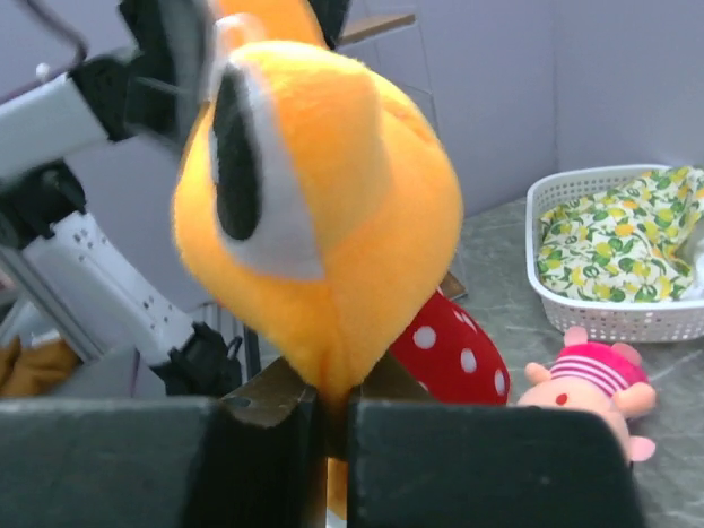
Point column 25, row 330 or point column 678, row 216: which one is farther away from the camera?
Answer:
point column 25, row 330
Compute the depth difference, point column 652, row 269 minus the pink toy near column 590, row 380. Report lengths in m. Round it.
Answer:
0.11
Distance, the pink toy near column 590, row 380 to point column 171, row 185 (m)? Round it.
Answer:
0.69
Please tell me the depth of point column 576, row 257 as seen from the camera. Report lengths in m. Round it.
Answer:
0.61
When you look at this picture and think about how far things are from the camera, which would you say is nearer, point column 650, row 49 or point column 458, row 166?
Answer:
point column 650, row 49
More than 1.3 m between the camera and point column 171, row 185?
Answer:
no
